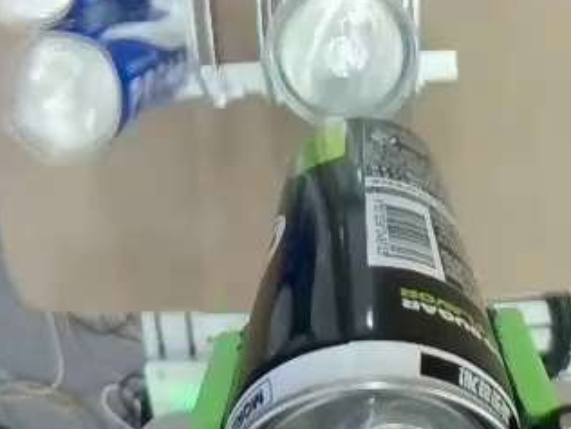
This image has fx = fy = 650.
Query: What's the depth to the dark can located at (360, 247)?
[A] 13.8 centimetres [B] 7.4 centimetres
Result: [A] 13.8 centimetres
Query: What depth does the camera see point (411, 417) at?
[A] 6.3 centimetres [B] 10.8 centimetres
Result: [B] 10.8 centimetres
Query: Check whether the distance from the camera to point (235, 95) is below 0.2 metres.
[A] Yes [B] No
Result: [B] No
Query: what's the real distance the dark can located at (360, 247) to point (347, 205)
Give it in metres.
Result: 0.021 metres
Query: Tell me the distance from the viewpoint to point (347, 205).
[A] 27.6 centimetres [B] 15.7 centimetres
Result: [B] 15.7 centimetres
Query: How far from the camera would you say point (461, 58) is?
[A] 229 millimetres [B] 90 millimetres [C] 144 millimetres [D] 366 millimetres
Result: [D] 366 millimetres
